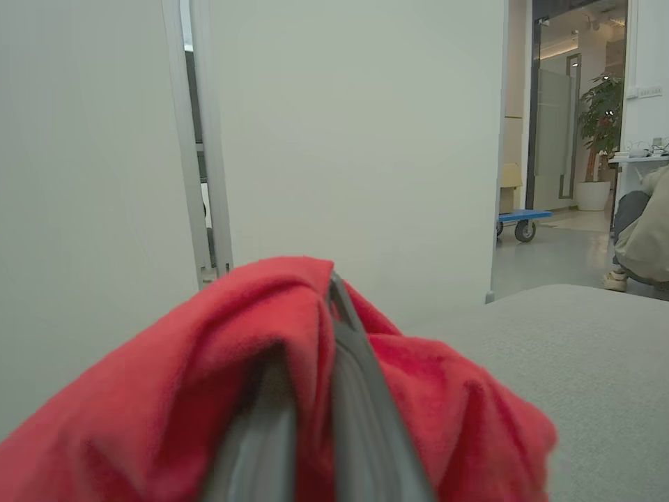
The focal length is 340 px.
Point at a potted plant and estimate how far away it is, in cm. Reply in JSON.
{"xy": [601, 116], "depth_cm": 340.5}
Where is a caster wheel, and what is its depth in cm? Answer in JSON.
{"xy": [524, 232], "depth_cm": 313.0}
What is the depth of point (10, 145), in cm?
53.6
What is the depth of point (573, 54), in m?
3.564
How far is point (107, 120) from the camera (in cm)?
60.1
